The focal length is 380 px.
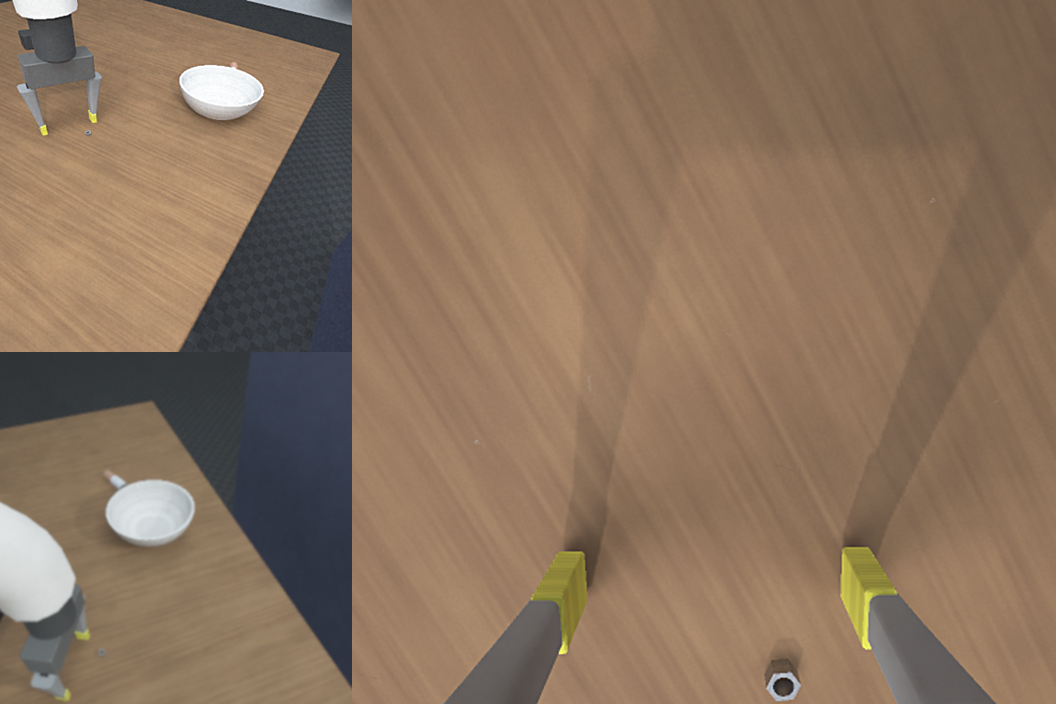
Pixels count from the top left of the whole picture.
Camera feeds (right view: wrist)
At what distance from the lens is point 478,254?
0.370ft

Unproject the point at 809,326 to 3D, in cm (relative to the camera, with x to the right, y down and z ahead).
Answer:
(3.2, -0.8, 11.3)

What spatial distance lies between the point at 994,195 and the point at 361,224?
185 millimetres

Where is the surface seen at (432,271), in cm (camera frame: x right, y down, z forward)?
(-8.0, -2.4, 11.4)

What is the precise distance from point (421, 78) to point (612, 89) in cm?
5.4

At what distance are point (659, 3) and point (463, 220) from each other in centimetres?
8.3

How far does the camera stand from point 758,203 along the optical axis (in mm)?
110

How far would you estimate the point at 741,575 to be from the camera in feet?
0.40

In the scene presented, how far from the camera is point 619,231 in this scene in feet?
0.36

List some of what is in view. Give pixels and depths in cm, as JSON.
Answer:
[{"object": "nut", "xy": [782, 686], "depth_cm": 12.4}]

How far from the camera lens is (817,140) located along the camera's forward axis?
0.11m

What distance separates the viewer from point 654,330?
0.375ft

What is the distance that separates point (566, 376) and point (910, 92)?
0.13m

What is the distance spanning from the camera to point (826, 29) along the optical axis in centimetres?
10.5

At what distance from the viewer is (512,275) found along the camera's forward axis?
0.372 feet
